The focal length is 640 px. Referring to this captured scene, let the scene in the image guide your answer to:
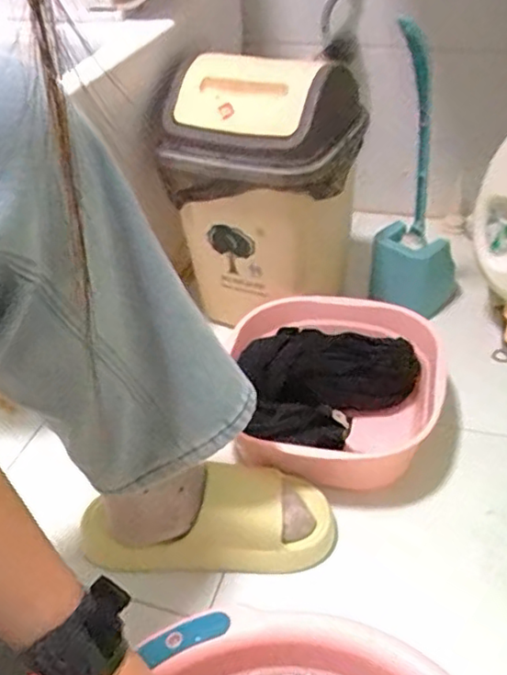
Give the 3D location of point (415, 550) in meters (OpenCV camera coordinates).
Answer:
(0.170, 0.224, 0.668)

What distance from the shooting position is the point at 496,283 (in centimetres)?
81.3

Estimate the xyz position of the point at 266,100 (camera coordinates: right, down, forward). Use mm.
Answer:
(16, -275, 736)

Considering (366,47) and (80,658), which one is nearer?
(80,658)

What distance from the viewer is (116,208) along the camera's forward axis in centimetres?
45.4

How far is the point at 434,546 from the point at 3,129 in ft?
1.84

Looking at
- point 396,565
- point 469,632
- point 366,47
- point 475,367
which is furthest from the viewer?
point 366,47

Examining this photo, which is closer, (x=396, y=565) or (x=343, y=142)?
(x=396, y=565)

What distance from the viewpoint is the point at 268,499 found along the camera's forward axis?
0.63 meters

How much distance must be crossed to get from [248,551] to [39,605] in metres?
0.35

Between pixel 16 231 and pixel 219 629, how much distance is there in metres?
0.33

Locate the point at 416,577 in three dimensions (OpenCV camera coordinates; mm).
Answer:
(166, 244, 648)

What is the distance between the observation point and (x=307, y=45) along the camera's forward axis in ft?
3.56

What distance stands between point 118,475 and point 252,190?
0.37 metres

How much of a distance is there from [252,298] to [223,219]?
119 mm

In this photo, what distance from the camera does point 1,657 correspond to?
279 millimetres

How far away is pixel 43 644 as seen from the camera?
0.30 meters

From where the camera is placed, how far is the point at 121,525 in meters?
0.63

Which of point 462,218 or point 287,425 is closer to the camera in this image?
point 287,425

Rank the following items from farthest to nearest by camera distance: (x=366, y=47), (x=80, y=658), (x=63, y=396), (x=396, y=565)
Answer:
(x=366, y=47)
(x=396, y=565)
(x=63, y=396)
(x=80, y=658)

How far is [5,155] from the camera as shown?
14.22 inches

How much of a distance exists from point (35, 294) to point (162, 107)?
459 mm

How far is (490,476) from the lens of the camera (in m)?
0.70
